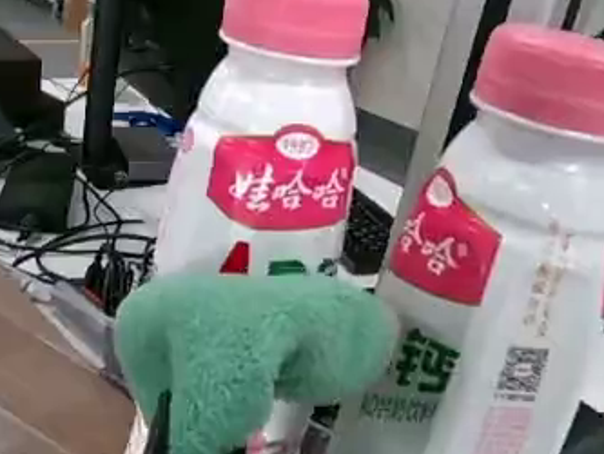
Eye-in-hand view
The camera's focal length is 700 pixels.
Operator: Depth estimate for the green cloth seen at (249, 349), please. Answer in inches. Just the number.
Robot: 5.4
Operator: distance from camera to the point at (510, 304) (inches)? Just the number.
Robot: 6.7
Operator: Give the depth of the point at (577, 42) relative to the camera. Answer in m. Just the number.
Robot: 0.169
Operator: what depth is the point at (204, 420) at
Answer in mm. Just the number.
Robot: 125
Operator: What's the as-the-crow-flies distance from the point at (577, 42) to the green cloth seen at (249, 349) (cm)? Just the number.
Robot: 10.6
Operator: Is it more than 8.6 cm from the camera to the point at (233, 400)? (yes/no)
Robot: yes
